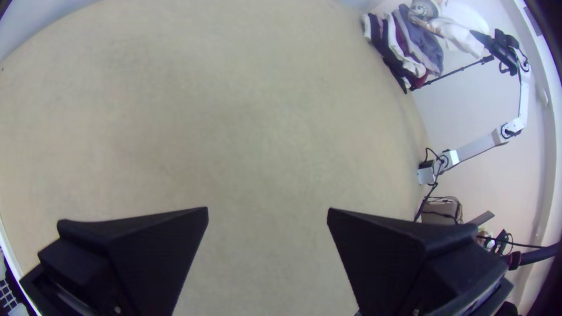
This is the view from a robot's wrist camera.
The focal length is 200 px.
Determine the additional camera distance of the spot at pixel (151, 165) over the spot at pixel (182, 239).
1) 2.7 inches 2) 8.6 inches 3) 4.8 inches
3
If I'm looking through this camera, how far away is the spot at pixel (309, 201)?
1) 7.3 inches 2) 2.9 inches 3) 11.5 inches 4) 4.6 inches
3
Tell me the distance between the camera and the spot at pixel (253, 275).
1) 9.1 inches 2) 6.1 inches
1
